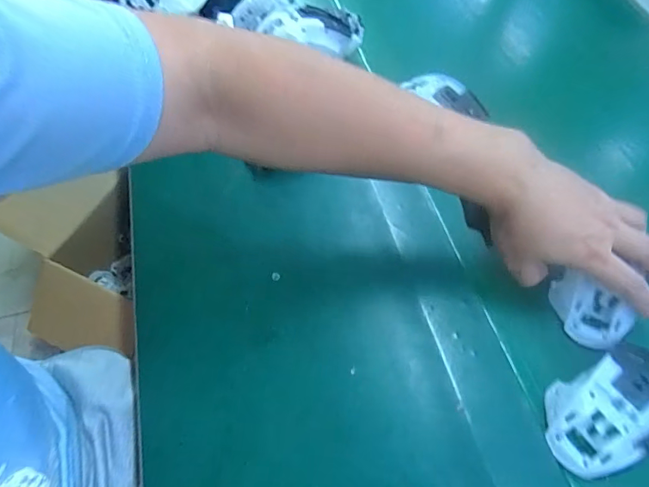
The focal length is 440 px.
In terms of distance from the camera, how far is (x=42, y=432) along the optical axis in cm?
33.7

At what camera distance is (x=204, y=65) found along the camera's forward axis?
10.29 inches

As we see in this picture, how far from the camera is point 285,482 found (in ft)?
1.070

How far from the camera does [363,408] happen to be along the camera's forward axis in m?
0.344

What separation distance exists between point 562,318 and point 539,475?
0.130 meters

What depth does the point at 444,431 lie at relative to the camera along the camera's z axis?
1.087 feet

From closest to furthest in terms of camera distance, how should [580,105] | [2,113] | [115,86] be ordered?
1. [2,113]
2. [115,86]
3. [580,105]

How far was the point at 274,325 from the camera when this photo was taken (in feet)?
1.260

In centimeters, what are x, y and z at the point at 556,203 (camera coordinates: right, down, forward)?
(17.4, -3.0, 32.3)

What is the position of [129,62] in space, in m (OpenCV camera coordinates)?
(-0.102, -0.095, 0.231)

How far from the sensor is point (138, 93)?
234mm

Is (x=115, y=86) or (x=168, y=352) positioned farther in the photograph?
(x=168, y=352)

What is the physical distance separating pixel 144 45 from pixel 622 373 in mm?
388

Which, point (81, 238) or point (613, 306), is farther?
point (81, 238)

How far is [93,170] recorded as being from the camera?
0.248 m

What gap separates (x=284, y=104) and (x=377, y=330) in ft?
0.669

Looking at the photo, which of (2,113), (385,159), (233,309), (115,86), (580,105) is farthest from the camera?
(580,105)

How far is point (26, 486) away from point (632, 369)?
45.3 cm

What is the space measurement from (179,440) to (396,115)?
11.59 inches

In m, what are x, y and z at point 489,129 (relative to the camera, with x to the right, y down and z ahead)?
(0.119, -0.082, 0.310)

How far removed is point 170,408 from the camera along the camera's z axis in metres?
0.353

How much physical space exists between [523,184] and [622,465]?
0.211 metres

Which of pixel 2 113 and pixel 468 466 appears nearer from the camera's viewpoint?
pixel 2 113
